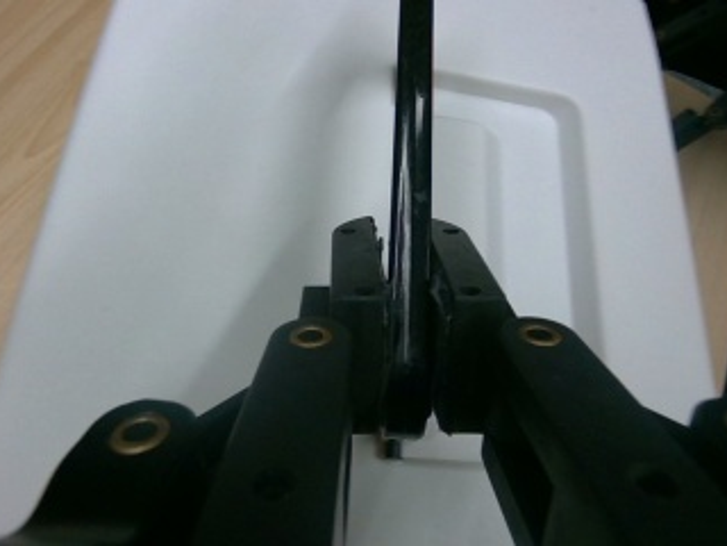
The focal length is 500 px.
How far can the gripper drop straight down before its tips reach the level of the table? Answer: approx. 16.2 centimetres
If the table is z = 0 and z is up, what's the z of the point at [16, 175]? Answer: approx. 0.0 centimetres
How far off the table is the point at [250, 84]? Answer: approx. 9.6 centimetres
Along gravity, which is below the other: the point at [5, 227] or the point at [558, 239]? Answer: the point at [5, 227]
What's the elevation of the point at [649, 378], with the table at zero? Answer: approx. 10.5 centimetres
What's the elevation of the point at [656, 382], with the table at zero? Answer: approx. 10.5 centimetres
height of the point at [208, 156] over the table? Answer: approx. 9.7 centimetres
